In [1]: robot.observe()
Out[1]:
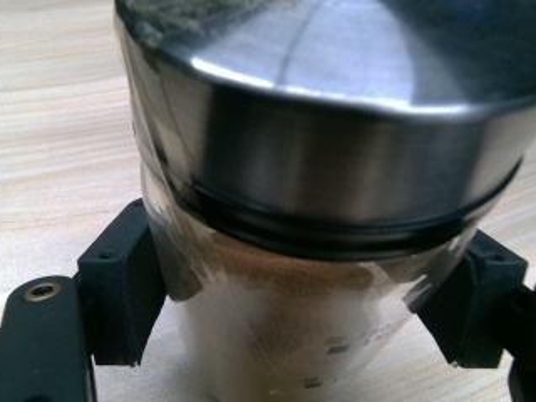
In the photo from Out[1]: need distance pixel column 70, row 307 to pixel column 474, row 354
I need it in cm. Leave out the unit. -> 8.0
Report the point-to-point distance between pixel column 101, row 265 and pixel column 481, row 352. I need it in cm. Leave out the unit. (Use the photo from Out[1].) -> 7.9
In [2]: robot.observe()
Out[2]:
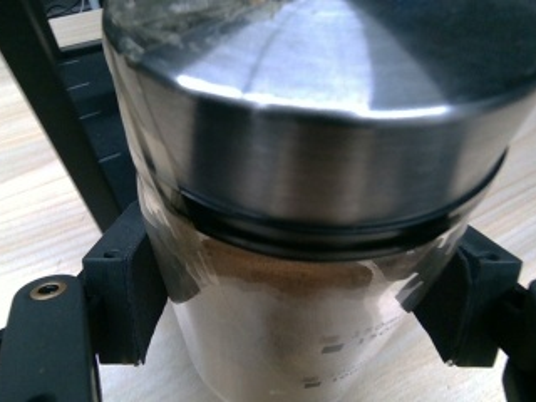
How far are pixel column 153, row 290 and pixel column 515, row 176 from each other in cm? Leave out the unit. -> 25.9
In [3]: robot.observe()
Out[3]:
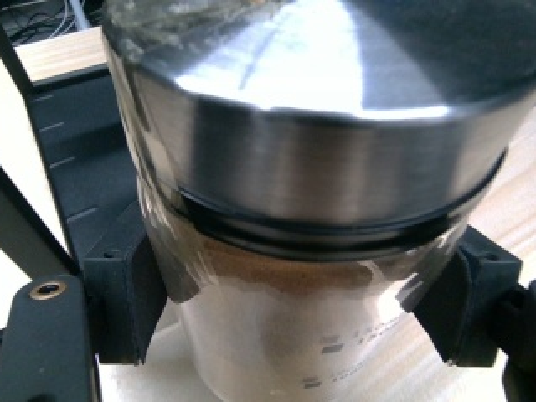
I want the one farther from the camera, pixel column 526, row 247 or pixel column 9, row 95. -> pixel column 9, row 95
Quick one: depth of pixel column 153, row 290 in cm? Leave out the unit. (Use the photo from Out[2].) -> 8.0
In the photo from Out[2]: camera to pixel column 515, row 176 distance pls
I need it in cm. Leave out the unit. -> 25.1
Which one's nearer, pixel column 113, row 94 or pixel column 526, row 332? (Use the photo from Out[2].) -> pixel column 526, row 332
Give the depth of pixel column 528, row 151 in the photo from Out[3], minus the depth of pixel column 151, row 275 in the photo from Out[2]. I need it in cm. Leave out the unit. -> 19.3
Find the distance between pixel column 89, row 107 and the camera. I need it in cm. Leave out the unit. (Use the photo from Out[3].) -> 24.3
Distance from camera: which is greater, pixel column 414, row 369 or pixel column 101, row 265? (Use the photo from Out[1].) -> pixel column 414, row 369
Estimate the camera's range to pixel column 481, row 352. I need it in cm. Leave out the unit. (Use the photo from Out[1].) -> 7.7
